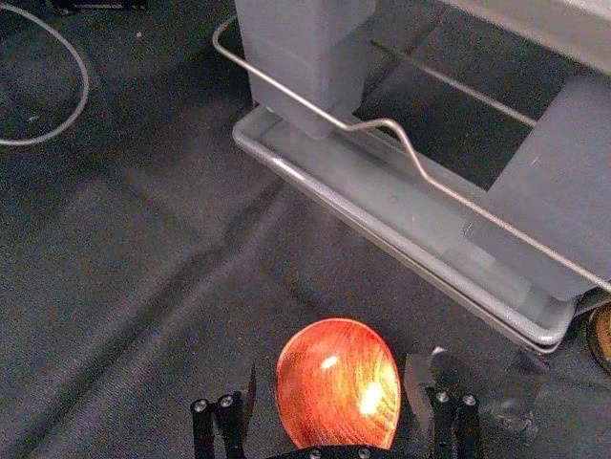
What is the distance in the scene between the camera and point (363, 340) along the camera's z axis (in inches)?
7.32

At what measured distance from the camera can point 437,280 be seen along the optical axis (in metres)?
0.219

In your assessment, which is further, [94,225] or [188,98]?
[188,98]

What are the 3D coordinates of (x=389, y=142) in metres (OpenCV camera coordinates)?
(0.059, -0.061, 0.260)

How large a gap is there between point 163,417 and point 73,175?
0.179 m

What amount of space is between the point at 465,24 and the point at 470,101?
0.322ft

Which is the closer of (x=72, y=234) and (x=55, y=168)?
(x=72, y=234)

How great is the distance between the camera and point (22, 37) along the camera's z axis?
0.325 m

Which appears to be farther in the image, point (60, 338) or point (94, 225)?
point (94, 225)

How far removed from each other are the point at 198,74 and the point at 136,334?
0.689ft

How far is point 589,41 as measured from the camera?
9.1cm

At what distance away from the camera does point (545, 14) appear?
3.68 inches

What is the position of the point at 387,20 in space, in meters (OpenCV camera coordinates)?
(0.077, -0.195, 0.348)

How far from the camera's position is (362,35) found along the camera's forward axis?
0.183m

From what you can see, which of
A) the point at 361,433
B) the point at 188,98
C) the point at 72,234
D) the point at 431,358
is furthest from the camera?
the point at 188,98

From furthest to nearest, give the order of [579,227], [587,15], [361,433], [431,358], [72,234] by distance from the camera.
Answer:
[72,234]
[431,358]
[361,433]
[579,227]
[587,15]

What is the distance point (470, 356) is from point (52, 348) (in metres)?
0.235

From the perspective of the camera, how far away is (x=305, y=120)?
0.213 meters

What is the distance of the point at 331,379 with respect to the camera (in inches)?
7.31

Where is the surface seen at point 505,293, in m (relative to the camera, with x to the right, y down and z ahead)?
(0.112, 0.035, 0.209)

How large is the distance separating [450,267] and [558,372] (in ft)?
0.253

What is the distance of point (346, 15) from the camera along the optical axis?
0.162m

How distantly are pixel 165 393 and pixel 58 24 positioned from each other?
331mm
